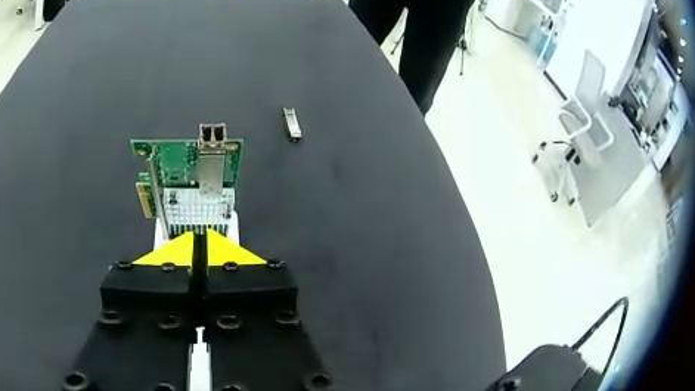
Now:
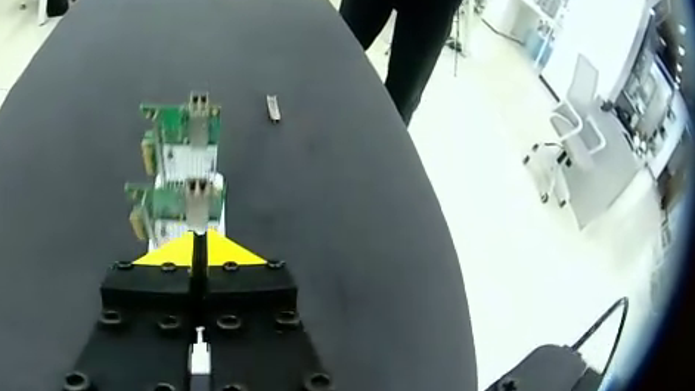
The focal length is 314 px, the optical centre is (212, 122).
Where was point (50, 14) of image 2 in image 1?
[47, 18]
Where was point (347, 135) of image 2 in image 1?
[373, 148]
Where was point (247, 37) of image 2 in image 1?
[254, 38]
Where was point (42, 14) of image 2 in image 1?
[38, 18]
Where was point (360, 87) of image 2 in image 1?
[381, 89]
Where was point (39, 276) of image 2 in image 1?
[22, 322]
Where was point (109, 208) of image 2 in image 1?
[100, 244]
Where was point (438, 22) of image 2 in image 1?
[451, 20]
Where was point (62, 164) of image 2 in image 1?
[46, 189]
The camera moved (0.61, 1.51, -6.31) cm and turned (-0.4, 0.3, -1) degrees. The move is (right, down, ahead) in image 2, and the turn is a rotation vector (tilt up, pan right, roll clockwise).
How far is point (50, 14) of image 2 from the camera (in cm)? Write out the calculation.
Match in image 1: (47, 18)
Lens distortion: too large to triangulate
Estimated depth ≈ 237.6 cm
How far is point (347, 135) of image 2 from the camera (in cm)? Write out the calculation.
Match in image 1: (373, 148)
Lens distortion: too large to triangulate
Estimated depth ≈ 42.0 cm
